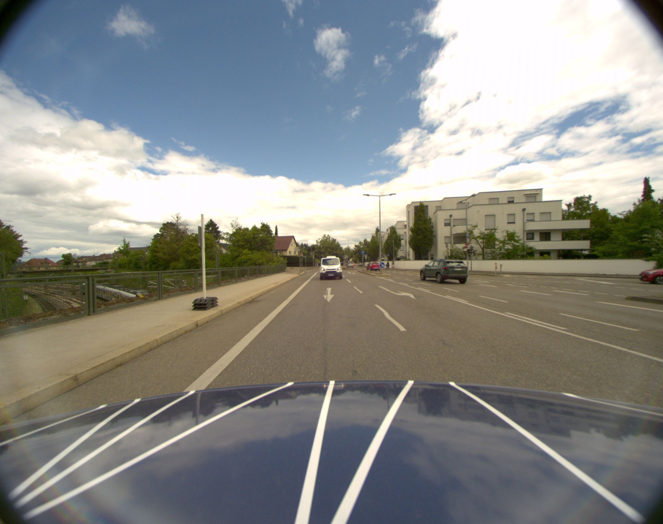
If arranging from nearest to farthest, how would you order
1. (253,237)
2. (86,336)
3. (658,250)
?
(86,336) < (658,250) < (253,237)

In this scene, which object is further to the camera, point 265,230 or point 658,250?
point 265,230

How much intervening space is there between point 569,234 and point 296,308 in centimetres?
5320

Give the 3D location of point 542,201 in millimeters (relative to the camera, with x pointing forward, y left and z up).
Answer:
(35217, -31671, 9542)

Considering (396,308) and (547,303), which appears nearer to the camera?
(396,308)

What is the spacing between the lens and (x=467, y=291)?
1248cm

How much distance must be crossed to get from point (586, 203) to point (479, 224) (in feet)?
229

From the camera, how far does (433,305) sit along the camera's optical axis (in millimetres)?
8464

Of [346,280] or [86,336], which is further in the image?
[346,280]

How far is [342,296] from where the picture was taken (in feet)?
36.6

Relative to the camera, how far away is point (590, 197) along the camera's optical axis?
243ft

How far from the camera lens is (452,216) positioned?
38.4 m

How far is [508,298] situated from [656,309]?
4.05m

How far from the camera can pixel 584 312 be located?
7393mm

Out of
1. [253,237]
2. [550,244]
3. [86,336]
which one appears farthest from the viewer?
[253,237]

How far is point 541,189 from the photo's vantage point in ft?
116

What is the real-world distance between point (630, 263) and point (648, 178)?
3087 cm

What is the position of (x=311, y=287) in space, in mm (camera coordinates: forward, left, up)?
(15331, 1407, -1517)

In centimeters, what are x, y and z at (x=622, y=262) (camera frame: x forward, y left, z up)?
(2287, -2847, 22)

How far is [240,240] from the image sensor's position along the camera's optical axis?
42.1 metres

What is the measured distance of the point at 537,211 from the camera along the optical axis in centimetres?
3413

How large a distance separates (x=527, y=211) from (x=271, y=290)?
39402 mm

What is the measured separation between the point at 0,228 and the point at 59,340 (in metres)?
65.4
